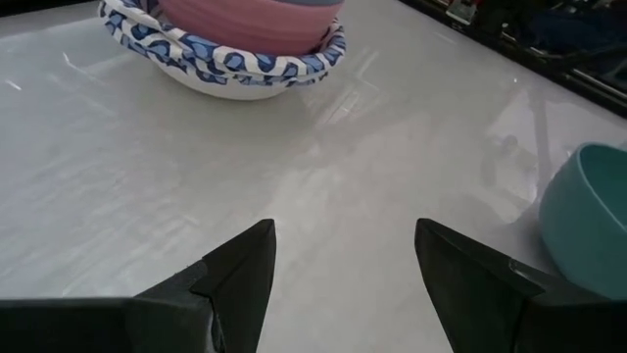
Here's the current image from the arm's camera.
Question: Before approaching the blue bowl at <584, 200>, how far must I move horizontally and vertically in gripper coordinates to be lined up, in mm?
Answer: To line the gripper up with the blue bowl at <584, 200> in its own frame, it should move 173 millimeters to the right and 32 millimeters down.

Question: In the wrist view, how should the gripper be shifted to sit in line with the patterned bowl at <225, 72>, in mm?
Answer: Jog 62 millimeters to the left and 51 millimeters up.

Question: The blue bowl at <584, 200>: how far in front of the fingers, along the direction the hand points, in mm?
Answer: Still 100 millimeters.

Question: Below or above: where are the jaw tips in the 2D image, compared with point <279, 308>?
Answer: The jaw tips appear above point <279, 308> in the 2D image.

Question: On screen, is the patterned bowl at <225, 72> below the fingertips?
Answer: No.

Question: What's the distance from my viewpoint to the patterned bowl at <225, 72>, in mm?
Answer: I'd say 179 millimeters.

